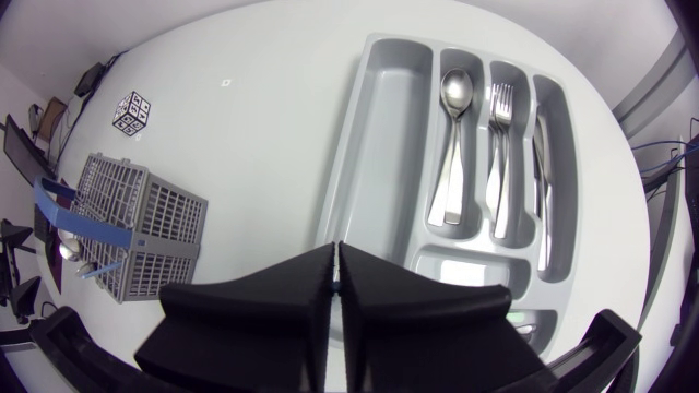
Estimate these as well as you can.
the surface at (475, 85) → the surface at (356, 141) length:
17.1 cm
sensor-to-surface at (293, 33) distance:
38.3 cm
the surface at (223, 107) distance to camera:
35.2 cm
